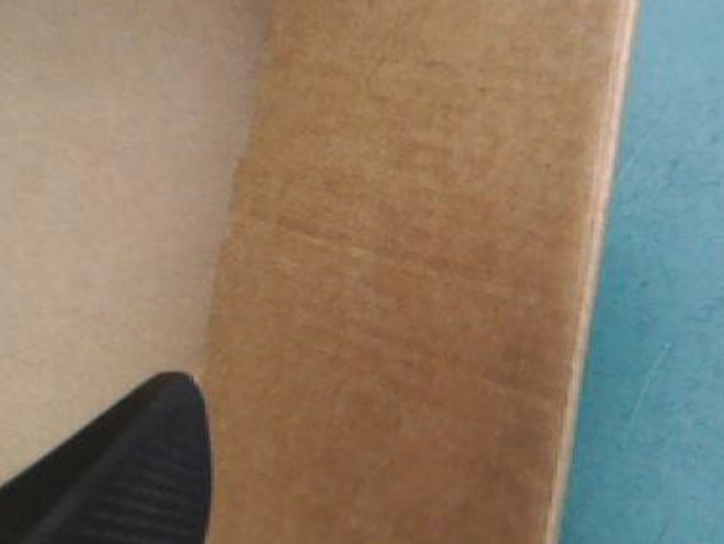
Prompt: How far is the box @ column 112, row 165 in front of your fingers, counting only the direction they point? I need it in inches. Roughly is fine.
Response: About 6 inches, forward only.

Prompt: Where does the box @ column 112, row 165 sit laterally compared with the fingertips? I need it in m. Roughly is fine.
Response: It comes to 0.11 metres to the left.

